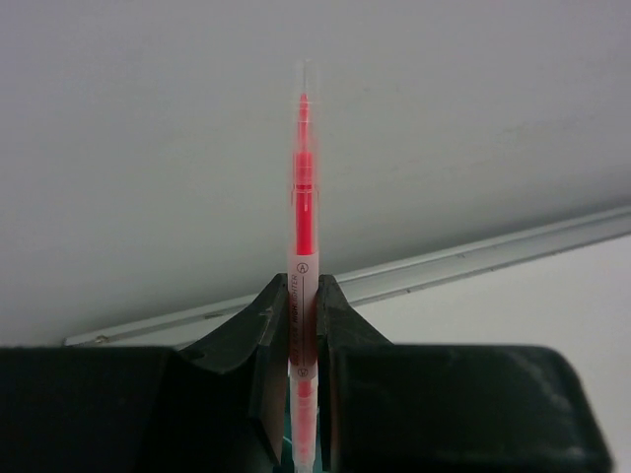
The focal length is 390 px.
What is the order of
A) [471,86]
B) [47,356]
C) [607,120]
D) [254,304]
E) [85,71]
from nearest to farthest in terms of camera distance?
[47,356]
[254,304]
[85,71]
[471,86]
[607,120]

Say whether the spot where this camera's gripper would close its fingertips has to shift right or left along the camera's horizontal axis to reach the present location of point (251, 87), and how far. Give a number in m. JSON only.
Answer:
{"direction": "left", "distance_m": 0.043}

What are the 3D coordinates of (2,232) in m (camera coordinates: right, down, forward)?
(-0.263, -0.008, 0.317)

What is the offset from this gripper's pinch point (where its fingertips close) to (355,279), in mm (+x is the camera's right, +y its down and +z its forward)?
(49, 27, 301)

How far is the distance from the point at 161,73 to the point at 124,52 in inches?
0.96

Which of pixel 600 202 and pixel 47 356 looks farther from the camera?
pixel 600 202

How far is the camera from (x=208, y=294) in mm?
439

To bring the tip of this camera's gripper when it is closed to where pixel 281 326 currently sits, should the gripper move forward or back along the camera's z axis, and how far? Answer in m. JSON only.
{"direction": "back", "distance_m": 0.044}

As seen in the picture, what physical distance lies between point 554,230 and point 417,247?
0.178 meters

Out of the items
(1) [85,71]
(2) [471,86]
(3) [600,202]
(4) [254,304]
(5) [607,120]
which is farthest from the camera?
(3) [600,202]

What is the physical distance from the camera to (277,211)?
38.0 centimetres

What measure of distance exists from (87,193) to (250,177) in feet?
0.439

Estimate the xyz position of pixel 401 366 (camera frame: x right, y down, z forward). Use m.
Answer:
(0.007, 0.011, 0.034)

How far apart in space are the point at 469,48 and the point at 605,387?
12.44 inches

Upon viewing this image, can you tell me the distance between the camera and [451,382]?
0.107ft

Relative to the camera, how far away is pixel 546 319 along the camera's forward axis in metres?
0.386

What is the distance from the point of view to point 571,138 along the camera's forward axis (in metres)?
0.407

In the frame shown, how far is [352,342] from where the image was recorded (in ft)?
0.272

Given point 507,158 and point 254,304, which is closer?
point 254,304

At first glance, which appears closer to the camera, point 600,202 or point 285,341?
point 285,341

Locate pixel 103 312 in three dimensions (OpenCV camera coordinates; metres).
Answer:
(-0.235, 0.078, 0.418)

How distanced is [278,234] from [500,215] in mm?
276

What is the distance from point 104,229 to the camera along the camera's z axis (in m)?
0.341

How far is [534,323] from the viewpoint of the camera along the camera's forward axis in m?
0.384

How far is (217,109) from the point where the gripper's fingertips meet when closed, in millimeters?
196

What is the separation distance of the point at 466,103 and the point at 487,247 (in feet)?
0.645

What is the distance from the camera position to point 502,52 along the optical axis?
0.315m
